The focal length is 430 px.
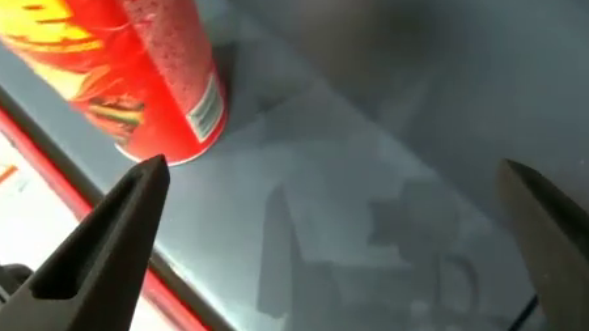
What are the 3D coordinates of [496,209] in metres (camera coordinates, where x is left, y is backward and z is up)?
(-0.114, -0.238, -0.025)

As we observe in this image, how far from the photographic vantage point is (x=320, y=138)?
25.0cm

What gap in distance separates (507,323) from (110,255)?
20.9 cm

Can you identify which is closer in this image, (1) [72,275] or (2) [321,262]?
(1) [72,275]

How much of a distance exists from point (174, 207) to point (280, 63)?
107 mm

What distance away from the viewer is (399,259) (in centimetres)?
22.7

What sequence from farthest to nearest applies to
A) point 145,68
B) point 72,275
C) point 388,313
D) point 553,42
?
point 553,42
point 388,313
point 145,68
point 72,275

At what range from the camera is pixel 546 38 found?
0.280 metres

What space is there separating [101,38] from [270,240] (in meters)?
0.131

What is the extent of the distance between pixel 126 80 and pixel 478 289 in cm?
19.7

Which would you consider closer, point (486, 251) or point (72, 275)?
point (72, 275)

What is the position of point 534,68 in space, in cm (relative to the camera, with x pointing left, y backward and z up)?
(-15.3, -27.1, 6.2)

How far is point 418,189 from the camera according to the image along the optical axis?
24.2cm

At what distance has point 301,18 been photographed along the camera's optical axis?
0.278 m

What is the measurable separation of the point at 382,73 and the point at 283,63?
0.062 meters

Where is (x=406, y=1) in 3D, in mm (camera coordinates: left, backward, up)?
(-74, -285, 107)

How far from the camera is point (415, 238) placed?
0.232 metres

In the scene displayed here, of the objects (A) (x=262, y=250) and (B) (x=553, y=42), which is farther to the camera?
(B) (x=553, y=42)

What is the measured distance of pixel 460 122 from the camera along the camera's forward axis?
257mm

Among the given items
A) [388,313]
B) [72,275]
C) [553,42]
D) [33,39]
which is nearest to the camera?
[72,275]

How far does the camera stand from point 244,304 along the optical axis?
0.714 ft

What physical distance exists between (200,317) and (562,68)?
0.265 metres

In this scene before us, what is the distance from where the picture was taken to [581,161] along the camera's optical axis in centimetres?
25.0
